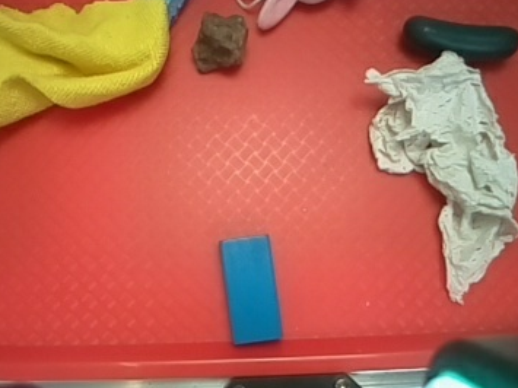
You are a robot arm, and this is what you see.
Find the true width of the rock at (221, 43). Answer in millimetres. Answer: 32
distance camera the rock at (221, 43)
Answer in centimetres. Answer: 28
